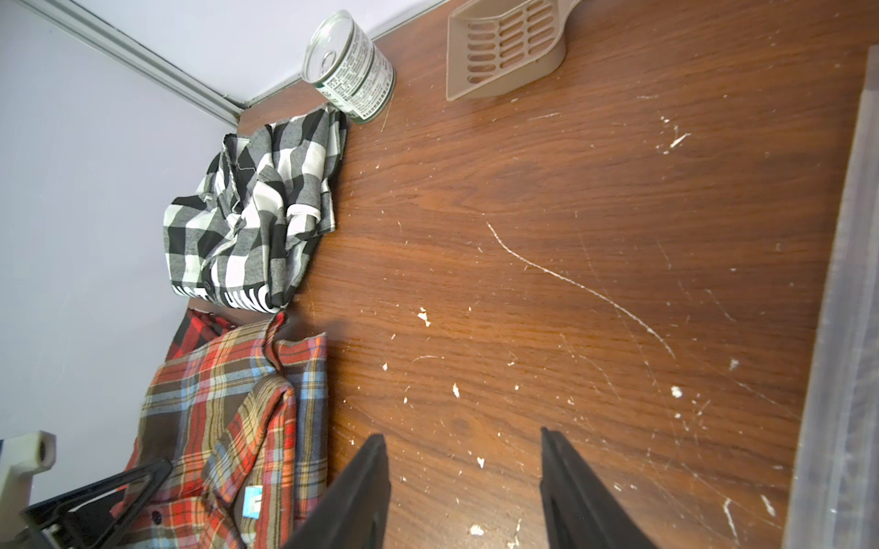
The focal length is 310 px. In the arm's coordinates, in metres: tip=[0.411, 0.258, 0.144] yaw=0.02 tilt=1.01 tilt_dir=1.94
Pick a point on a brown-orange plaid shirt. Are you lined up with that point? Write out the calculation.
Brown-orange plaid shirt: pixel (214, 403)
Spot straight below the gripper: (542, 444)
Gap right in the image ≈ -0.326 m
Gap up in the image ≈ 0.031 m
Image right, in the arm's axes = (cos(yaw), sin(yaw)) = (cos(0.02), sin(0.02)) = (1.000, 0.020)
Image up, in the arm's axes = (-sin(yaw), cos(yaw)) = (-0.020, 1.000)
Move = gap right * image right + gap up * image up = -0.326 * (1.000, 0.020) + 0.031 * (-0.020, 1.000) = (-0.327, 0.024) m
New position = tip + move = (0.411, 0.258) + (-0.327, 0.024) = (0.084, 0.282) m
Distance to move = sqrt((-0.327)^2 + 0.024^2) = 0.328 m
Lined up (within 0.02 m)? 0.328 >= 0.02, so no
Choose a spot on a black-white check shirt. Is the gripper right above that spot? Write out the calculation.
Black-white check shirt: pixel (246, 214)
Spot straight below the gripper: (542, 444)
Gap right in the image ≈ -0.343 m
Gap up in the image ≈ 0.249 m
Image right, in the arm's axes = (cos(yaw), sin(yaw)) = (cos(0.02), sin(0.02)) = (1.000, 0.020)
Image up, in the arm's axes = (-sin(yaw), cos(yaw)) = (-0.020, 1.000)
Move = gap right * image right + gap up * image up = -0.343 * (1.000, 0.020) + 0.249 * (-0.020, 1.000) = (-0.348, 0.242) m
New position = tip + move = (0.411, 0.258) + (-0.348, 0.242) = (0.063, 0.500) m
Distance to move = sqrt((-0.348)^2 + 0.242^2) = 0.424 m
Lined up (within 0.02 m)? 0.424 >= 0.02, so no
